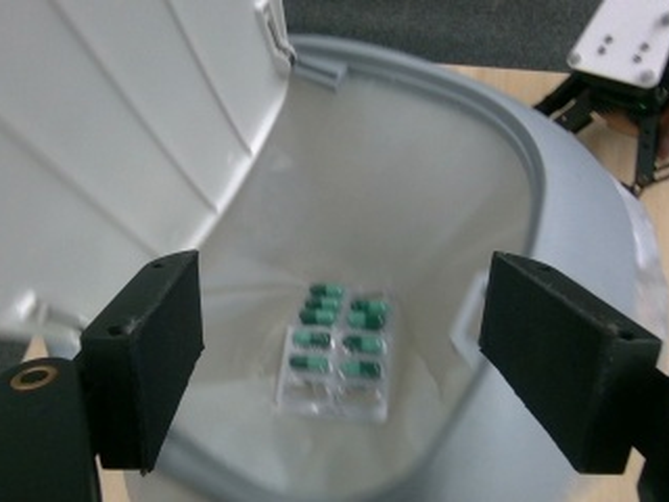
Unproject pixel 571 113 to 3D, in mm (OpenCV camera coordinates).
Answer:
(188, -109, 373)

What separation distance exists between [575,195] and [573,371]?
113mm

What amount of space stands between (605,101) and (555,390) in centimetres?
35.1

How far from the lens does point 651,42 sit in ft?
1.003

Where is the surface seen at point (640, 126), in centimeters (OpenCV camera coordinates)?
(22.2, -9.1, 34.4)

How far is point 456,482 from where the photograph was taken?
13.3cm

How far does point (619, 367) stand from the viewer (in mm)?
67

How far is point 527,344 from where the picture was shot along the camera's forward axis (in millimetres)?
85

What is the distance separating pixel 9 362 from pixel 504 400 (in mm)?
1405

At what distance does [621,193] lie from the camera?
0.176 m

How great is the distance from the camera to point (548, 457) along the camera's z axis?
0.137 m

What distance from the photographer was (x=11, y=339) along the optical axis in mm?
1185

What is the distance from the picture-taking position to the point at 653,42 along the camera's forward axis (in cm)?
30.5

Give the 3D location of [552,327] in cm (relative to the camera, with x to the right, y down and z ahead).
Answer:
(3.7, 1.3, 7.9)

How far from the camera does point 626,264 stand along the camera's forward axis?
0.159m

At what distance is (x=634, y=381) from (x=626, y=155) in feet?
1.513

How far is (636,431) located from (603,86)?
1.121 feet
